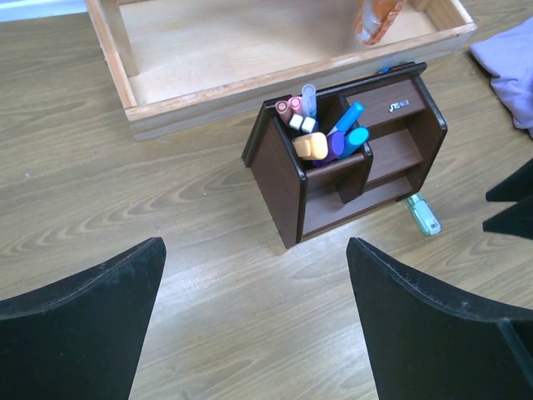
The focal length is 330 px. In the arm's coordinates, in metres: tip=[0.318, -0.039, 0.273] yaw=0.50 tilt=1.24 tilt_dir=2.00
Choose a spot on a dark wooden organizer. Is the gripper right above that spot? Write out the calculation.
Dark wooden organizer: at (393, 168)
Spot straight below the gripper: (224, 295)
Gap right in the image: about 0.184 m
Gap up in the image: about 0.135 m
Image right, in the arm's axes = (cos(yaw), sin(yaw)) = (cos(0.50), sin(0.50)) = (0.878, 0.479)
Image up, in the arm's axes = (-sin(yaw), cos(yaw)) = (-0.479, 0.878)
Move = gap right * image right + gap up * image up = 0.184 * (0.878, 0.479) + 0.135 * (-0.479, 0.878) = (0.097, 0.207) m
Target = tip + move = (0.318, -0.039) + (0.097, 0.207) = (0.415, 0.168) m
Distance to move = sqrt(0.097^2 + 0.207^2) = 0.229 m
Lined up (within 0.02 m)? 0.229 >= 0.02, so no
